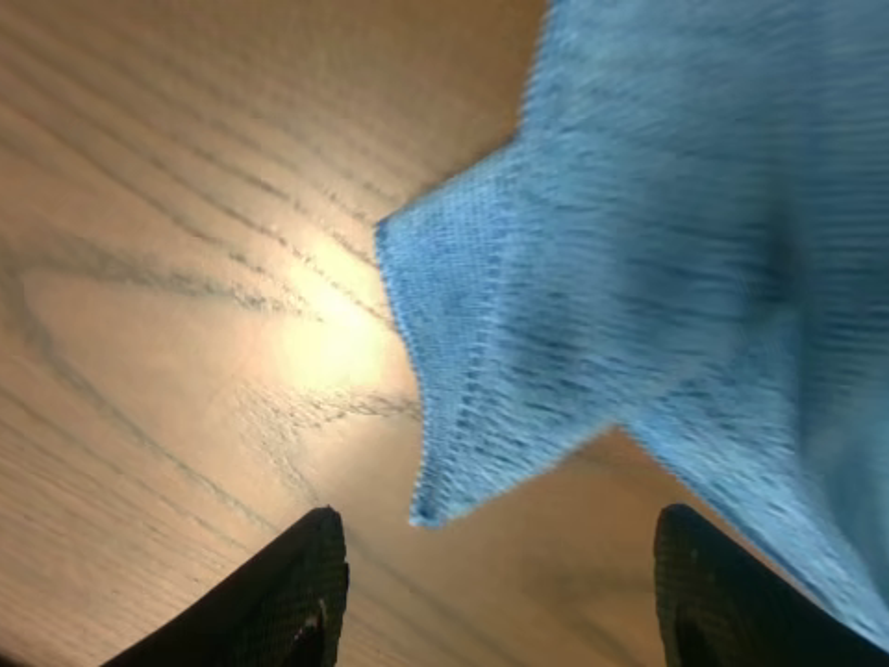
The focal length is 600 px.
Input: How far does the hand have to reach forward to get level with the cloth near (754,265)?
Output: 5.4cm
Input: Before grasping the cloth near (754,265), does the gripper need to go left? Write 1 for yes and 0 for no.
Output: 0
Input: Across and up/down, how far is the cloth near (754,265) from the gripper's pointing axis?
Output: right by 5.7cm, up by 2.9cm
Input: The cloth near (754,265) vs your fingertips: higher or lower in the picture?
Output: higher
